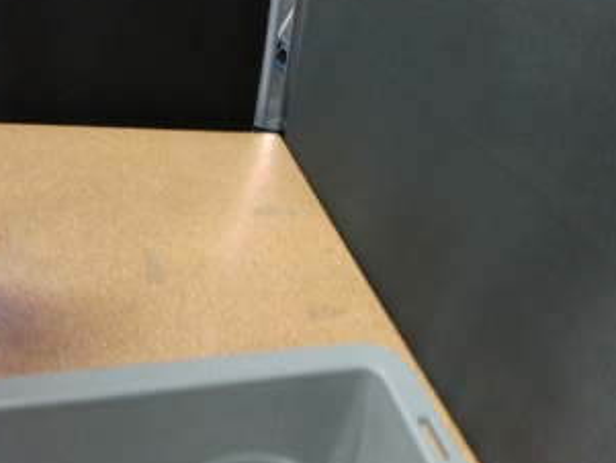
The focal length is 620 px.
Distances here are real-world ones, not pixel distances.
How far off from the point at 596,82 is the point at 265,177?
0.438 m

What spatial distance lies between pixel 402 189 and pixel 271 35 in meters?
0.347

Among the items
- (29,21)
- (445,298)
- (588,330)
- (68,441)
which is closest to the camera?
(68,441)

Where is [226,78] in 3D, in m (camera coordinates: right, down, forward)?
(-0.106, -0.197, 0.812)

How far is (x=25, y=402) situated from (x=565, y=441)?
30.4cm

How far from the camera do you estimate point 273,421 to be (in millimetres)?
282

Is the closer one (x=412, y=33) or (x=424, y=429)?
(x=424, y=429)

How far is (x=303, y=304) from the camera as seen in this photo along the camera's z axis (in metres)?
0.560

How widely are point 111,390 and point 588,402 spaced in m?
0.267

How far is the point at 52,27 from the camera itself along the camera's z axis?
718 millimetres

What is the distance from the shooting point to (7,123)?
717 mm

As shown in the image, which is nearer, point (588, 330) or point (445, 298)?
point (588, 330)

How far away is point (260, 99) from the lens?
834 millimetres

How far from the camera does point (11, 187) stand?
0.617 m

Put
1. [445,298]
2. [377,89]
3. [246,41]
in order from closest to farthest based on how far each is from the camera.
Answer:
[445,298] → [377,89] → [246,41]

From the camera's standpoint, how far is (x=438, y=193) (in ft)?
1.617

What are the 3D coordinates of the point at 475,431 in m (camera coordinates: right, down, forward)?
(0.122, 0.146, 0.458)

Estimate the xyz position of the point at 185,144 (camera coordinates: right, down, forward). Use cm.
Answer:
(-14.8, -10.5, 75.8)

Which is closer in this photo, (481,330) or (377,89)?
(481,330)

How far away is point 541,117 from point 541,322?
0.419 ft

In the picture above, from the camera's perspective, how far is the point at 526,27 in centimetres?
39.8

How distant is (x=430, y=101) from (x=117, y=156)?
0.372 metres

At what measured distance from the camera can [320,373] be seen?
0.275m
